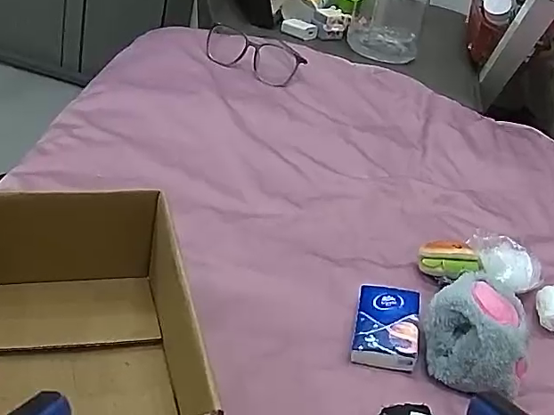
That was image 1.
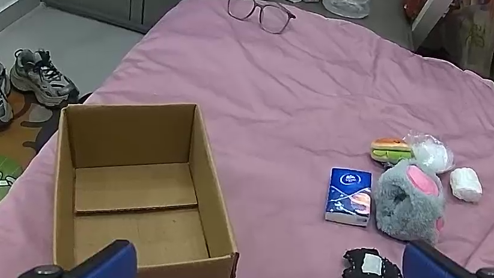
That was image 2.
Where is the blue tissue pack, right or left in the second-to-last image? right
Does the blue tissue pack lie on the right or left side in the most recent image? right
